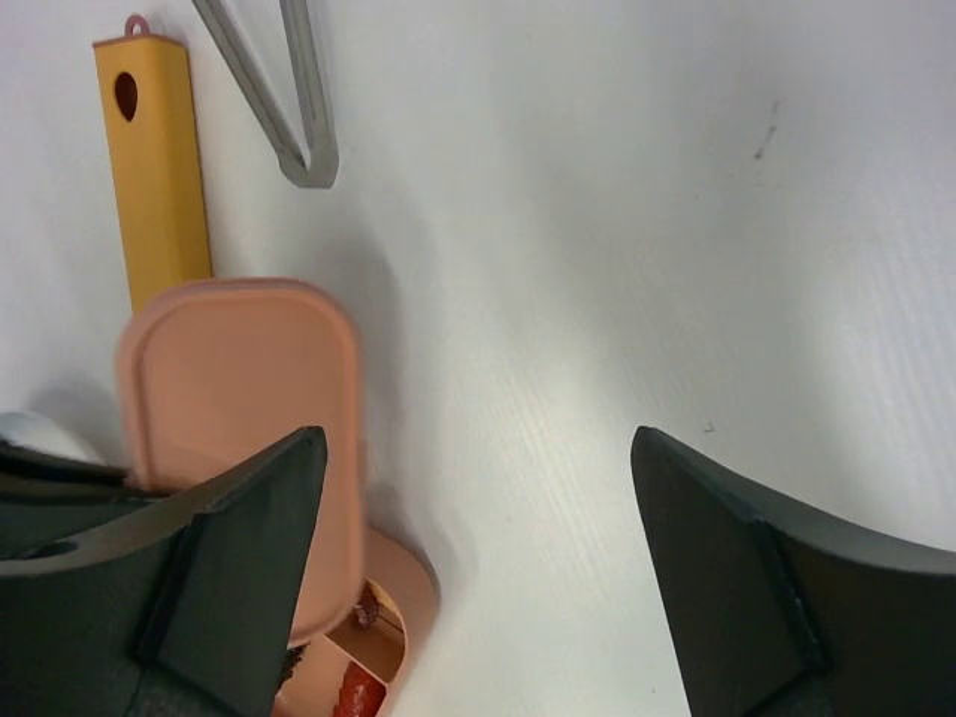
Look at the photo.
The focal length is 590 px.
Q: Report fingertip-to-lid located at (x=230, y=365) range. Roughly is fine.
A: 15 centimetres.
